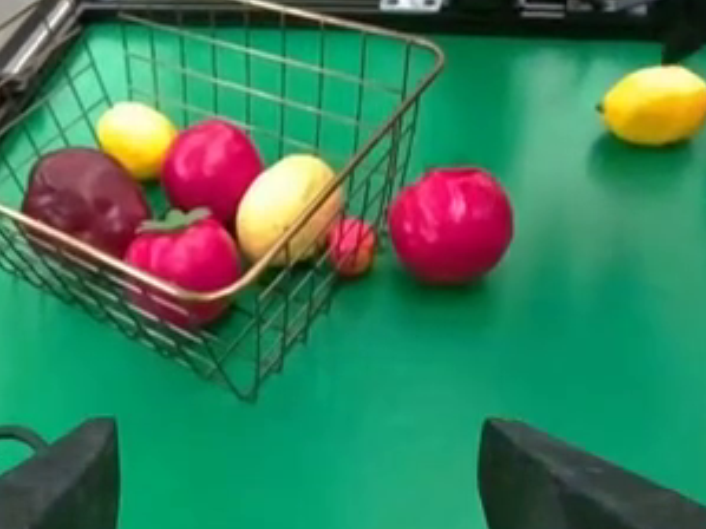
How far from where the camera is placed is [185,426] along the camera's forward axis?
416 millimetres

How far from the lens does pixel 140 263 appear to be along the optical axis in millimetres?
421

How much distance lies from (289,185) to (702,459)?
263 mm

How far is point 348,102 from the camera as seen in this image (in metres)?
0.621

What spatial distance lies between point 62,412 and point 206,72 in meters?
0.346

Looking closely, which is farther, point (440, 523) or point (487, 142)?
point (487, 142)

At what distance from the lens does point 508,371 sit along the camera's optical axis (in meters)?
0.440

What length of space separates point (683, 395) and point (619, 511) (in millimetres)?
382

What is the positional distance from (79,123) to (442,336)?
359mm

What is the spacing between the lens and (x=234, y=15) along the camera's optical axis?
2.346 feet

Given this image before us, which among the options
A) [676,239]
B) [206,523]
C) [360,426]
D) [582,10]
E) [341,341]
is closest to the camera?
[206,523]

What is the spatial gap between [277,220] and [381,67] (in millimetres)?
247

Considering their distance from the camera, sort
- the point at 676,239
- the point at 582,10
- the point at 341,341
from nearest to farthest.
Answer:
the point at 341,341 < the point at 676,239 < the point at 582,10

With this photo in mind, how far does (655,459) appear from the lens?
40.2 cm

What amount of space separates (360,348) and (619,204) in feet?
0.668

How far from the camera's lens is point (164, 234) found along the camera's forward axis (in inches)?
16.74

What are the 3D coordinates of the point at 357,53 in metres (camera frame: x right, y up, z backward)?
(0.001, 0.178, -0.668)

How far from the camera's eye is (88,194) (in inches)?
17.68

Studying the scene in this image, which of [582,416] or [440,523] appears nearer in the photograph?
[440,523]

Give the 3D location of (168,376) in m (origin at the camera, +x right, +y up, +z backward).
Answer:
(-0.109, -0.066, -0.440)

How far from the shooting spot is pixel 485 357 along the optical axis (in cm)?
44.7

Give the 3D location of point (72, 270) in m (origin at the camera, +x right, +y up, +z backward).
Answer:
(-0.157, -0.003, -0.409)
